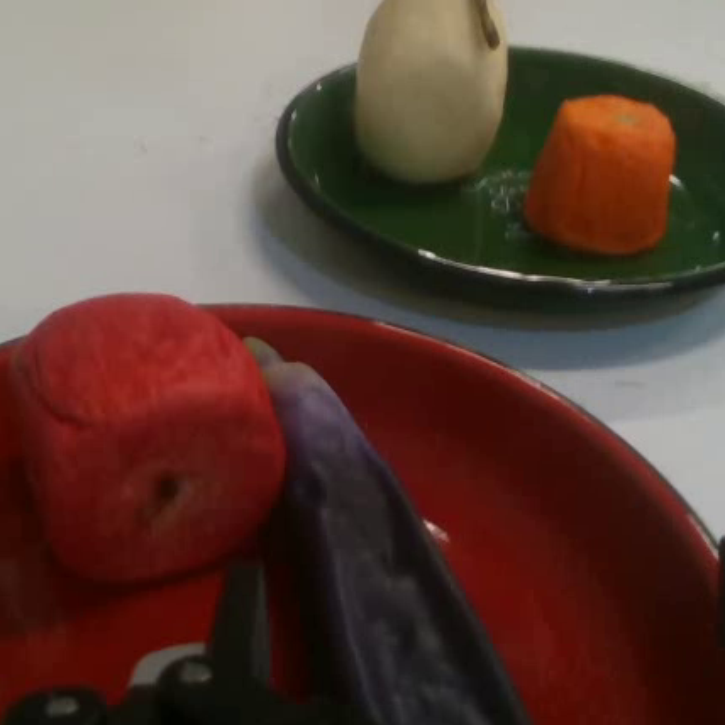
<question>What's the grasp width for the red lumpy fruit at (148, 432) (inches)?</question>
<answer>About 2.5 in.</answer>
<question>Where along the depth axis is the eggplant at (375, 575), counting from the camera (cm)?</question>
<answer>About 24.7 cm.</answer>
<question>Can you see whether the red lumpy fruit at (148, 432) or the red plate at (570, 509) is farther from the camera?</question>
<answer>The red plate.</answer>
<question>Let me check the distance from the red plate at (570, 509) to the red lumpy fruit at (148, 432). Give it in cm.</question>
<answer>About 12.3 cm.</answer>
